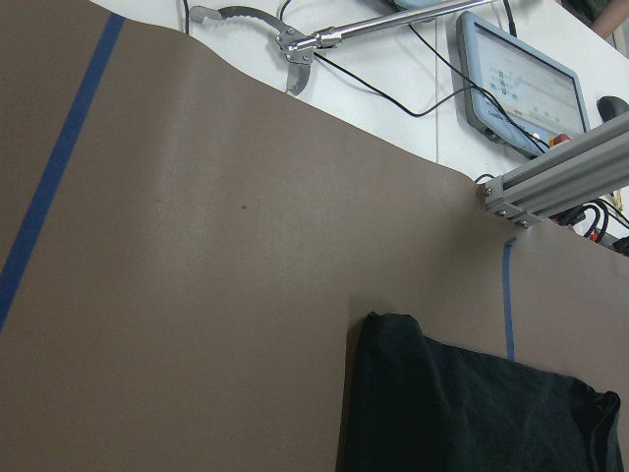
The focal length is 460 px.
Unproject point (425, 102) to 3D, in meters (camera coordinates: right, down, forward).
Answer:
(0.158, -0.195, 0.657)

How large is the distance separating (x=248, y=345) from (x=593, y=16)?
5.271ft

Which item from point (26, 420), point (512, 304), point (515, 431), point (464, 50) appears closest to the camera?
point (26, 420)

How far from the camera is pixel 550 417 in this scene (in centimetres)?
40.9

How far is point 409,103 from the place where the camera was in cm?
63.8

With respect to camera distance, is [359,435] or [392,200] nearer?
[359,435]

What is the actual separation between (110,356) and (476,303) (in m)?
0.312

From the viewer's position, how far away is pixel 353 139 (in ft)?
1.346

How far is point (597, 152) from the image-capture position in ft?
1.224

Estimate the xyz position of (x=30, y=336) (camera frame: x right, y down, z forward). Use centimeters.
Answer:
(-15.2, 5.2, 24.3)

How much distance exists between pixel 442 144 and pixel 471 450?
427 mm

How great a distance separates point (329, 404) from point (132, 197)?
0.193 m

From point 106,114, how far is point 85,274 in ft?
0.361

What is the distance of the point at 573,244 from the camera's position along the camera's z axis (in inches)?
21.15

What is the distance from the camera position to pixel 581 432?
0.426 metres

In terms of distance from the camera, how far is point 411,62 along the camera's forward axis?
0.671 m

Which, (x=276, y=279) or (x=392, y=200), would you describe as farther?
(x=392, y=200)

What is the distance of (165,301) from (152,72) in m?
0.167

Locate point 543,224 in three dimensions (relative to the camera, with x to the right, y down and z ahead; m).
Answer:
(0.258, -0.016, 0.517)

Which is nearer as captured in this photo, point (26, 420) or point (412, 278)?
point (26, 420)

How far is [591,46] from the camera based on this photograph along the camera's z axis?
3.394 feet

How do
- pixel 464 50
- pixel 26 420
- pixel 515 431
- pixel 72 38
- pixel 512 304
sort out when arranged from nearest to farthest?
pixel 26 420
pixel 72 38
pixel 515 431
pixel 512 304
pixel 464 50

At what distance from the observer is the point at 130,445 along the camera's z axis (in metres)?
0.250
